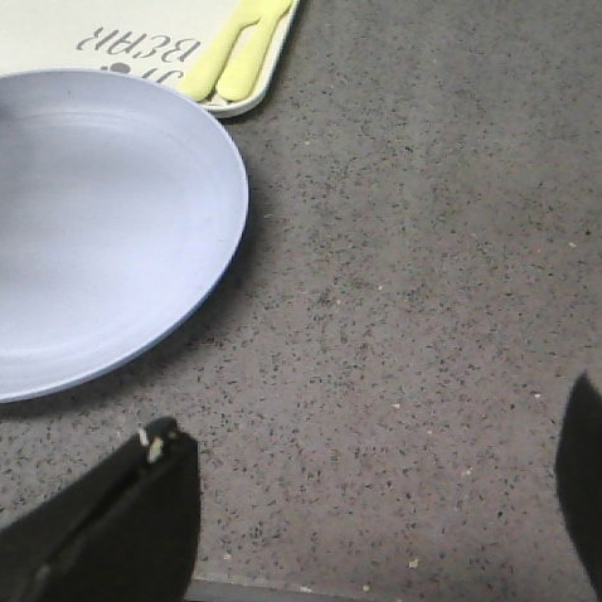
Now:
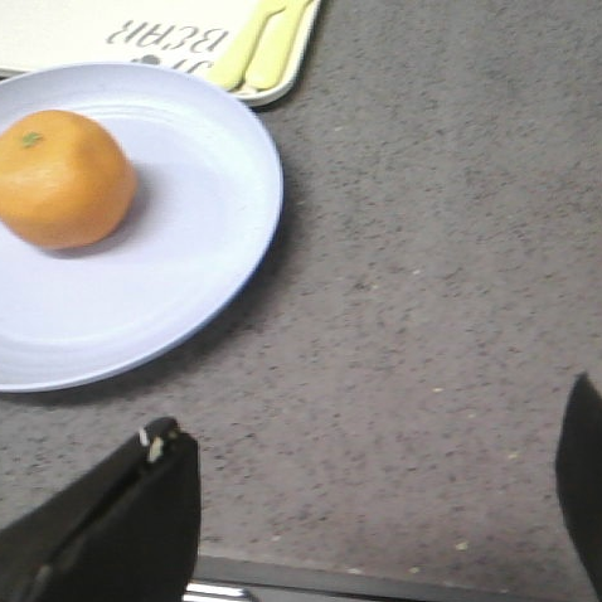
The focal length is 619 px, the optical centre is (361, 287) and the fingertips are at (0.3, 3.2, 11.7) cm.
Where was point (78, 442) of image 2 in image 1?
[27, 457]
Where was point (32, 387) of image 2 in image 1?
out of view
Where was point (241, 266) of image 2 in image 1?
[203, 279]
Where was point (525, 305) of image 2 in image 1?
[486, 322]
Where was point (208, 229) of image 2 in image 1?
[171, 240]
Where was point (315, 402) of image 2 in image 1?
[273, 417]
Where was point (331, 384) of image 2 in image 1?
[291, 400]
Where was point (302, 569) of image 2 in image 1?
[253, 588]
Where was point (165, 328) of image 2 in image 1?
[124, 339]
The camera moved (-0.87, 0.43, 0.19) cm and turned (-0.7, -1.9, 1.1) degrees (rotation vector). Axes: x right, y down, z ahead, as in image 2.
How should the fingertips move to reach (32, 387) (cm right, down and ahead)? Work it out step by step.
In image 1: out of view, so can't triangulate
Estimated depth ≈ 27.6 cm
Right of the camera ≈ -14.5 cm
Down from the camera ≈ 4.4 cm
From the fingertips = (right, down, depth) − fingertips = (-14.5, 4.4, 27.6) − (0.3, 3.2, 11.7) = (-14.8, 1.2, 15.9) cm
Is that point where the fingertips would close? no
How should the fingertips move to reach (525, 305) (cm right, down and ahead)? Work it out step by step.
In image 1: (486, 322)
Lens distortion: small
Without the rotation = (486, 322) rotated by (0.7, 1.9, -1.1) degrees = (508, 312)
Shift in x = 508 − 525 = -17 px
Pixels from centre = 508 − 361 = 147 px
Depth = (focal length × move right − pixels from centre × move ahead) ÷ shift = (619 × (-0.87) − 147 × 0.19) ÷ (-17) = (-538.53 − 27.93) ÷ (-17) = -566.46 ÷ (-17) = 33.3 cm
Right of the camera = (x − centre x) × depth ÷ focal length = (525 − 361) × 33.3 ÷ 619 = 8.8 cm
Down from the camera = (y − centre y) × depth ÷ focal length = (305 − 287) × 33.3 ÷ 619 = 1.0 cm
From the fingertips = (right, down, depth) − fingertips = (8.8, 1.0, 33.3) − (0.3, 3.2, 11.7) = (8.5, -2.2, 21.6) cm
Is that point where the fingertips would close? no
